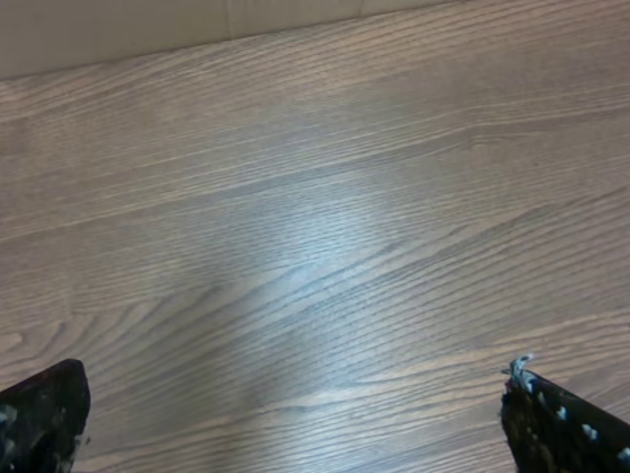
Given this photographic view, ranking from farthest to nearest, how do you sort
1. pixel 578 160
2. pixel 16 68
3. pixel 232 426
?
pixel 578 160
pixel 16 68
pixel 232 426

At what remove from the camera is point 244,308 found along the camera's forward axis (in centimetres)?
40.9

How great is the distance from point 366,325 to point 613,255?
0.913 feet

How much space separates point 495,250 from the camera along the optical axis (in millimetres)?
447

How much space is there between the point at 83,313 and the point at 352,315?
0.26 metres

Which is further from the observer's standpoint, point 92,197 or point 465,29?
point 465,29

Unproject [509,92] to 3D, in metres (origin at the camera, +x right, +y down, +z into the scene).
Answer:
(0.218, -0.161, 0.483)

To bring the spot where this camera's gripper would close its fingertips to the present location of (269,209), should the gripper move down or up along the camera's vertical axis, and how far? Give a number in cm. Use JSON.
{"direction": "up", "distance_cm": 6.1}

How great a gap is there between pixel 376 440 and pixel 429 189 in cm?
25.3

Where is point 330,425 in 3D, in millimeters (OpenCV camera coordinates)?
(14, 176, 397)

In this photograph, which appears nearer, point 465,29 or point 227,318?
point 227,318

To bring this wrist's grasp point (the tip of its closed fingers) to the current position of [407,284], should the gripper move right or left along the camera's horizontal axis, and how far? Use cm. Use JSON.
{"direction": "right", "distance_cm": 9.6}

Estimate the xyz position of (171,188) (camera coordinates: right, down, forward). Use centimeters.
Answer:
(-14.4, -4.8, 42.2)

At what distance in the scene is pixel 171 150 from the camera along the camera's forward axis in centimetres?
43.0

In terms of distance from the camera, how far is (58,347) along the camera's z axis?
1.259 feet

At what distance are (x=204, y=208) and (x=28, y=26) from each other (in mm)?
223

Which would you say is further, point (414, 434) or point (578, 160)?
point (578, 160)

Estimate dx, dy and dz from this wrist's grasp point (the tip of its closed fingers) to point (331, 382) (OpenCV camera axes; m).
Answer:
(0.019, 0.105, 0.309)

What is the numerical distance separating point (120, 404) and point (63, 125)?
0.28 metres

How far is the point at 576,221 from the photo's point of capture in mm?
462

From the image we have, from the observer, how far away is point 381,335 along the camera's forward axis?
0.42m

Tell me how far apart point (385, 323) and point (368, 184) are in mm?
142

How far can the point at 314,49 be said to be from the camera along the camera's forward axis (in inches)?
18.41

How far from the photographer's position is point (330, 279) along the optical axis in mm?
423

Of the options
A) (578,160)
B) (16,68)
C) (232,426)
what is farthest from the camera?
(578,160)

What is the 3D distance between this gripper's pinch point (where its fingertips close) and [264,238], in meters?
0.33

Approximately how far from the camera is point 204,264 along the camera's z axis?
412 mm
